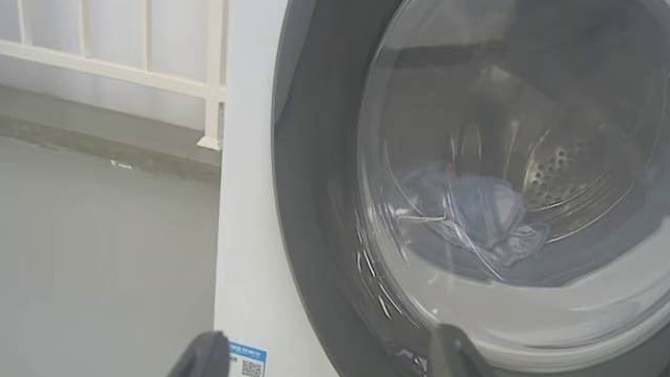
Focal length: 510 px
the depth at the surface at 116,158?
About 149 cm.
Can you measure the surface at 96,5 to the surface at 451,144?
About 130 cm.
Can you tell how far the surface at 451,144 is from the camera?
About 52 cm.
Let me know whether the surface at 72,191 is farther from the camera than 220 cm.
No.
